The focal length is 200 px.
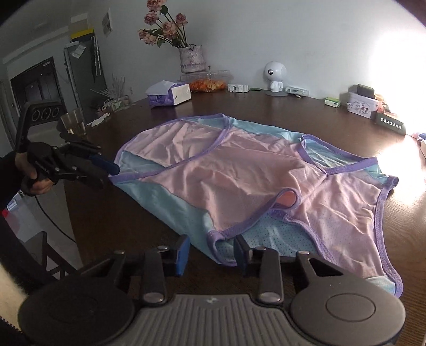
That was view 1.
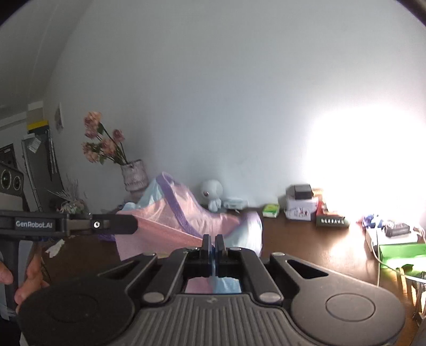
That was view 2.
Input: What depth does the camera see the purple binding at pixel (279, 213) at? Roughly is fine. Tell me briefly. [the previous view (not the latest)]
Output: Its depth is about 20 cm.
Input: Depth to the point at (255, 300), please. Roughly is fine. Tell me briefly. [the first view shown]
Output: I'd estimate 6 cm.
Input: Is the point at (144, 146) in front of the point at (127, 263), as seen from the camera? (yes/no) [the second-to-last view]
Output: no
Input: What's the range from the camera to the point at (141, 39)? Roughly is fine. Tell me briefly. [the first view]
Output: 84 cm, roughly.
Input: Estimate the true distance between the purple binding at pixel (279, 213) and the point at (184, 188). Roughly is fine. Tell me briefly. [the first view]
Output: That's roughly 12 cm.
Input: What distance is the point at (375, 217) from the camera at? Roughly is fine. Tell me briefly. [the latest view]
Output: About 41 cm.
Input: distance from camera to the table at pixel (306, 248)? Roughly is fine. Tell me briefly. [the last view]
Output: The table at pixel (306, 248) sits about 45 cm away.
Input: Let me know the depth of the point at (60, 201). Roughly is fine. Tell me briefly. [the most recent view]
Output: 228 cm.
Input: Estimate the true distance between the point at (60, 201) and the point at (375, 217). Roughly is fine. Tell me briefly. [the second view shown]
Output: Estimated: 325 cm.
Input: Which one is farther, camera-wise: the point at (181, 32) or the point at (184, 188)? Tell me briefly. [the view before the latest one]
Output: The point at (181, 32).
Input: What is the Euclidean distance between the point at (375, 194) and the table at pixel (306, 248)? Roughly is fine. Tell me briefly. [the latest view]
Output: 32 cm
